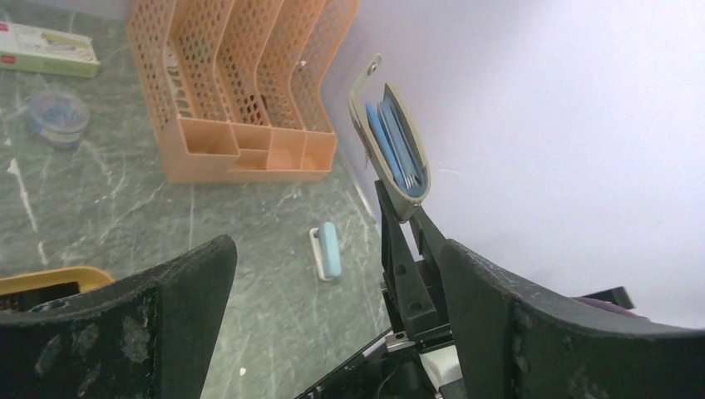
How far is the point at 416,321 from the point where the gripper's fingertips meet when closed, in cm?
10.4

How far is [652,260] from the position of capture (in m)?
0.58

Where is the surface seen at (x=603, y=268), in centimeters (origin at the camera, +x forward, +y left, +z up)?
(62.0, -44.1, -11.6)

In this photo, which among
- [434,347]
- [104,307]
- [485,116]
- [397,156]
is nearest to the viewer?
[104,307]

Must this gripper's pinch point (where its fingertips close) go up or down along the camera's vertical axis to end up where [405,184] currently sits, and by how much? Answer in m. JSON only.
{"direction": "up", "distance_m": 0.027}

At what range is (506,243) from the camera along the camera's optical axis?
2.369 ft

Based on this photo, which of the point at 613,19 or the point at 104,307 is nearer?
the point at 104,307

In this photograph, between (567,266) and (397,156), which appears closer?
(397,156)

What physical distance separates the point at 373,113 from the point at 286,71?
57.0 centimetres

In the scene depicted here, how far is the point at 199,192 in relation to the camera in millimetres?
586

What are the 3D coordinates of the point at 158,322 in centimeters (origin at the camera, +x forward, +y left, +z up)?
(9.0, 4.9, -3.0)

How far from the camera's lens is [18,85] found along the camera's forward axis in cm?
47.8

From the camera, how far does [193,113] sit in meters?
0.64

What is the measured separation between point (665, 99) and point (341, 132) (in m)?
0.66

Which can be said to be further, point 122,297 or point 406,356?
point 406,356

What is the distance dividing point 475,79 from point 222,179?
52.1cm

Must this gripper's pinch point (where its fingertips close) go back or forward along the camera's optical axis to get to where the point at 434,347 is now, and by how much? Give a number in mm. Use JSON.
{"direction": "forward", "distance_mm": 78}

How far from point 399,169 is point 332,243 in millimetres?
479

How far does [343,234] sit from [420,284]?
527 mm

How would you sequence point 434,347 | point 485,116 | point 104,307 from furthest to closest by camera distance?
point 485,116
point 434,347
point 104,307

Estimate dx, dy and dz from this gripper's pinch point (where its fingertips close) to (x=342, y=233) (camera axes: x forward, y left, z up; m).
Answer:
(0.617, 0.012, -0.051)

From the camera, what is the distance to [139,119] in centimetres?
57.3

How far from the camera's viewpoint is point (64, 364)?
6.0cm

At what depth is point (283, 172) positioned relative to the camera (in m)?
0.69

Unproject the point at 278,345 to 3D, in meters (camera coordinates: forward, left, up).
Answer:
(0.556, 0.113, -0.223)

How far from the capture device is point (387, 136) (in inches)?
8.19

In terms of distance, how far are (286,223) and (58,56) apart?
418 mm
